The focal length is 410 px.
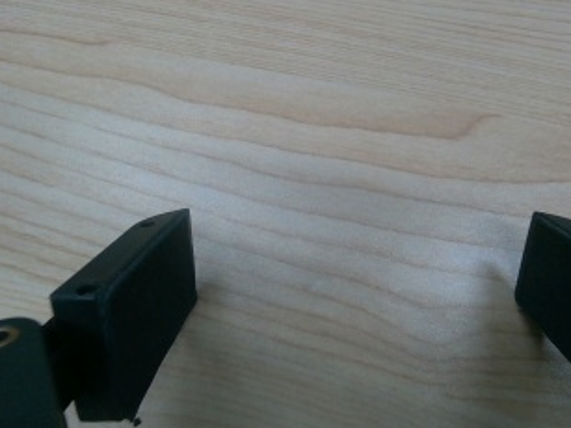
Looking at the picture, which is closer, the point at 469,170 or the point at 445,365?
the point at 445,365

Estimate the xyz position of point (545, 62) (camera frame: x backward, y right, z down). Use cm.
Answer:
(-13.2, 9.0, -5.2)

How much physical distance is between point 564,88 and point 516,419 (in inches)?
4.13

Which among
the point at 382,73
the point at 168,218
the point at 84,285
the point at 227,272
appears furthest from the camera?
the point at 382,73

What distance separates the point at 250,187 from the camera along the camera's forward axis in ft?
0.39

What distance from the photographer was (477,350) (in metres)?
0.09

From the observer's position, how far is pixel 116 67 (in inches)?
5.63

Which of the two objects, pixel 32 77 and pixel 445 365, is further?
pixel 32 77

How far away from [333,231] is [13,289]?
8.4cm

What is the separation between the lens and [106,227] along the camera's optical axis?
114 millimetres

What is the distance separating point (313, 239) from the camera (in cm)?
10.8

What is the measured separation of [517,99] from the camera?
0.412 ft

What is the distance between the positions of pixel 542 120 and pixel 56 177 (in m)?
0.15

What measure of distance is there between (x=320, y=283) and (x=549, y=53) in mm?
116

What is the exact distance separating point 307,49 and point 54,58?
0.291 ft

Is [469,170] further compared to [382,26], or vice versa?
[382,26]

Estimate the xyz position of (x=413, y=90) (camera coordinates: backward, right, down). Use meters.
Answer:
(-0.130, 0.042, -0.041)

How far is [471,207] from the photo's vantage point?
109 millimetres

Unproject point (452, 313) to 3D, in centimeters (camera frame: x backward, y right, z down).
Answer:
(-9.7, 4.1, 2.5)

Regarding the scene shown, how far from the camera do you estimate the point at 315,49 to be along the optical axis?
0.14 meters

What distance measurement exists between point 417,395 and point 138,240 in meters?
0.07

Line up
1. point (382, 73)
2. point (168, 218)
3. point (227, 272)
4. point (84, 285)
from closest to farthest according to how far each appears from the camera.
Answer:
1. point (84, 285)
2. point (168, 218)
3. point (227, 272)
4. point (382, 73)

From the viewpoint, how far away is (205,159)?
12.3 cm
